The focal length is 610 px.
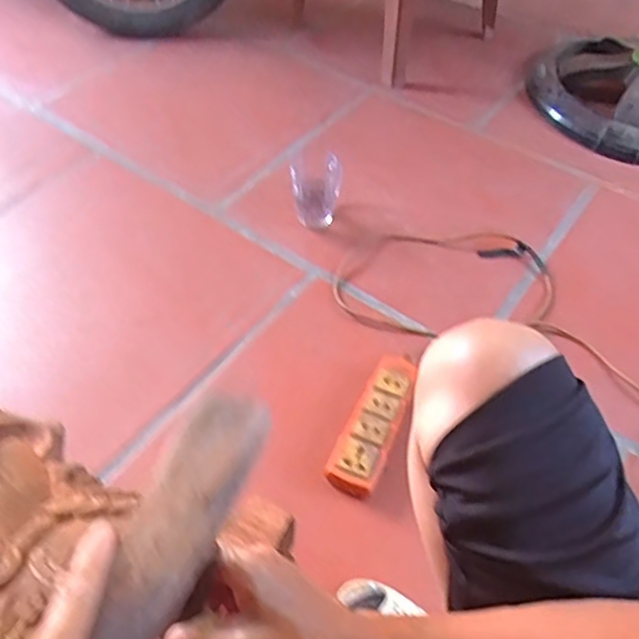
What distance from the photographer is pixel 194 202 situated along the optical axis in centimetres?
109.5

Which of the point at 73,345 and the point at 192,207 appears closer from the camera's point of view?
the point at 73,345

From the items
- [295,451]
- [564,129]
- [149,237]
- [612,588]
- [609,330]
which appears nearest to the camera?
[612,588]

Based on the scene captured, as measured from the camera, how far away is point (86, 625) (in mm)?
270

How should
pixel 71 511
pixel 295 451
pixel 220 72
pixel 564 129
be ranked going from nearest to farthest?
pixel 71 511, pixel 295 451, pixel 564 129, pixel 220 72

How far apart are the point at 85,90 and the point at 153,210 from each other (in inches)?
20.41

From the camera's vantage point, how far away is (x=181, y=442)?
0.367 meters

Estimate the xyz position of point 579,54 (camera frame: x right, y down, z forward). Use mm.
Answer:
(610, -624, 1427)

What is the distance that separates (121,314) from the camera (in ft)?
3.088

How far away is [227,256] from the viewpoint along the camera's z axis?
102.2 centimetres

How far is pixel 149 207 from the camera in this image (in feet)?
3.589

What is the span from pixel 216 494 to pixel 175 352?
22.36 inches

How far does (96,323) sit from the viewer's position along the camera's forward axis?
929 mm

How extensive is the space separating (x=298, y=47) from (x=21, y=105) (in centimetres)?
67.7

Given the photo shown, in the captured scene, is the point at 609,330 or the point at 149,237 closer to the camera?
the point at 609,330

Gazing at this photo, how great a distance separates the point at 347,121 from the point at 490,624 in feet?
3.377

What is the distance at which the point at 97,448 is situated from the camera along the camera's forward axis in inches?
31.94

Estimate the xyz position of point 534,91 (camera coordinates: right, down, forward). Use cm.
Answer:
(48.2, -51.2, 136.5)

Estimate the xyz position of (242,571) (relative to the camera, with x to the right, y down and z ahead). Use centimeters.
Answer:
(-4.9, 16.0, 38.6)

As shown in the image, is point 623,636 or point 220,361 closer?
point 623,636

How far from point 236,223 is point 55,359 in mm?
378

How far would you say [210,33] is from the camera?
58.51 inches

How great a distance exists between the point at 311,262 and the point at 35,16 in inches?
37.49
